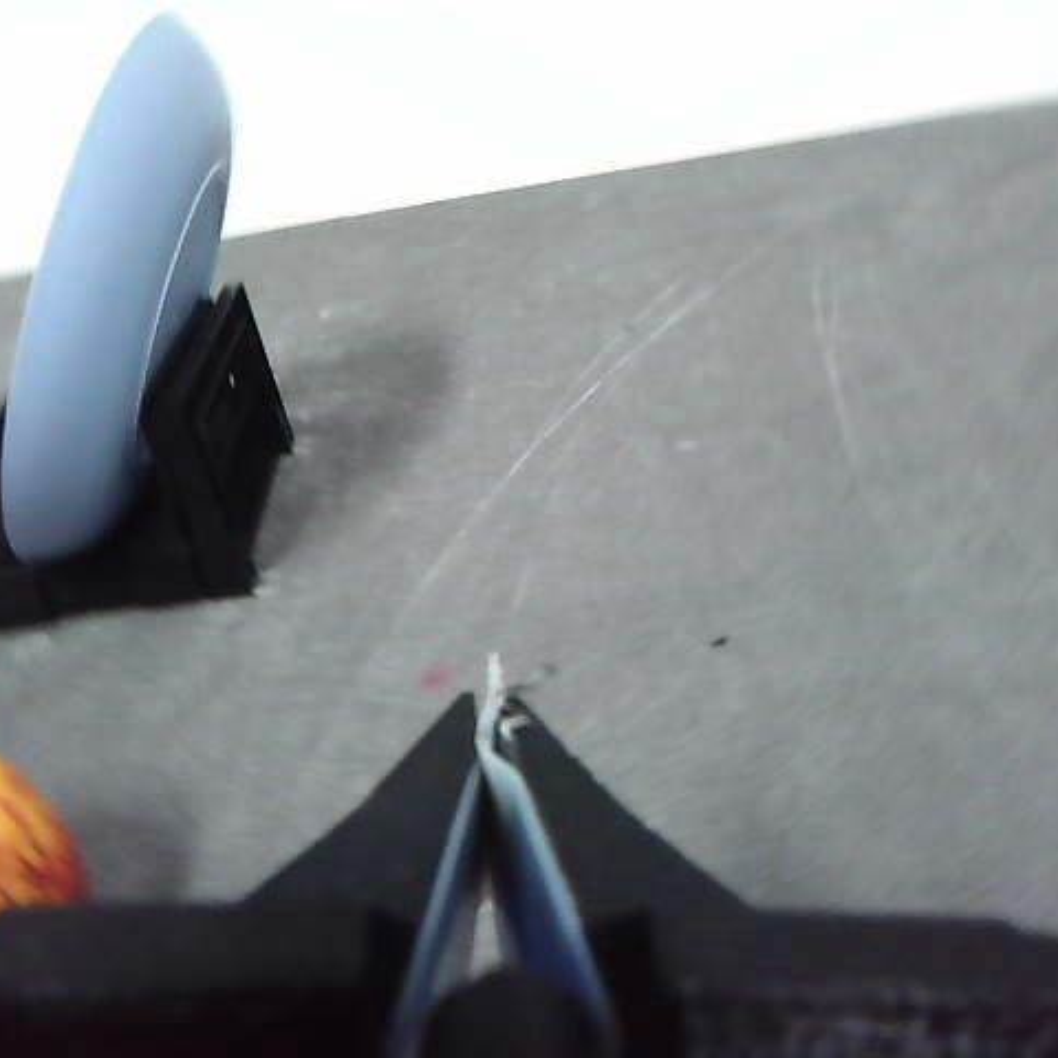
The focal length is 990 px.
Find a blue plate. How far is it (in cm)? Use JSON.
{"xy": [124, 274], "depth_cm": 28.7}
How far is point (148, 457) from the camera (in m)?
0.34
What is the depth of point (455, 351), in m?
0.52
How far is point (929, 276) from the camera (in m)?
0.49
